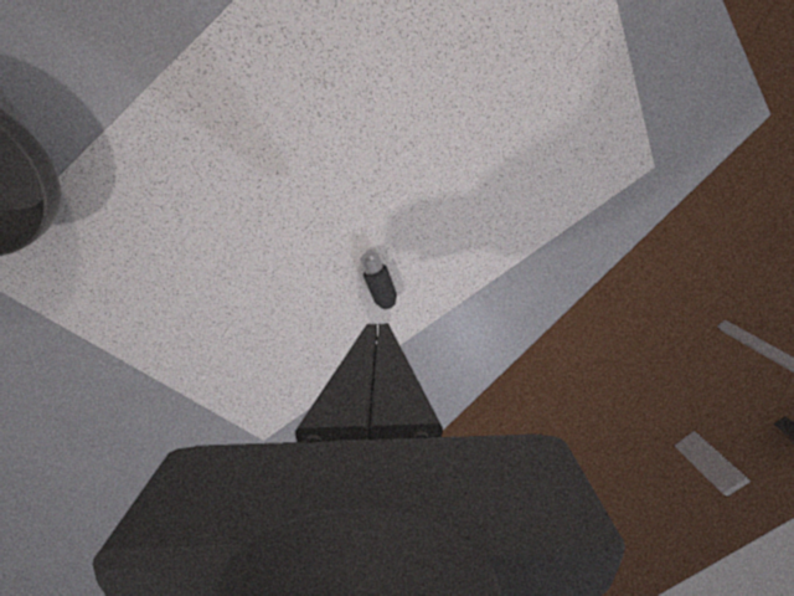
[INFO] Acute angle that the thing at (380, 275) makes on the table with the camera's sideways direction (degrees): 72
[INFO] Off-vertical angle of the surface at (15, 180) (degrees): 90
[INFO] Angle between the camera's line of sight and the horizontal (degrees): 58
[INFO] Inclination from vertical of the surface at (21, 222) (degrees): 41
